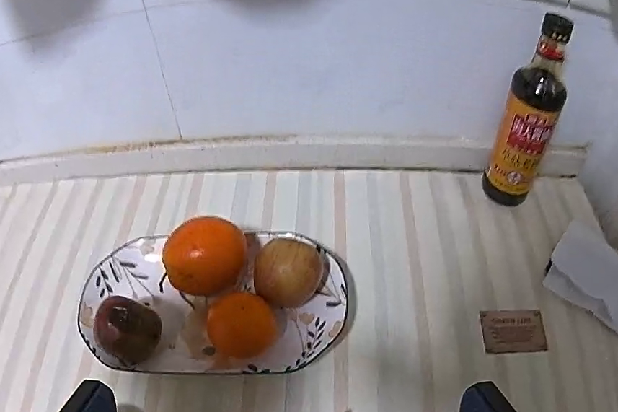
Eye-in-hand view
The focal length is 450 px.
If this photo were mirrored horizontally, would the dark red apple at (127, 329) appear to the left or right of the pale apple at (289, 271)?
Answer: right
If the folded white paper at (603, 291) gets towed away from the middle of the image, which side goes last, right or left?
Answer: left
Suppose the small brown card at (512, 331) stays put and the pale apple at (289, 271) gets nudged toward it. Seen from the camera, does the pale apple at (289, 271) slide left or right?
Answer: right
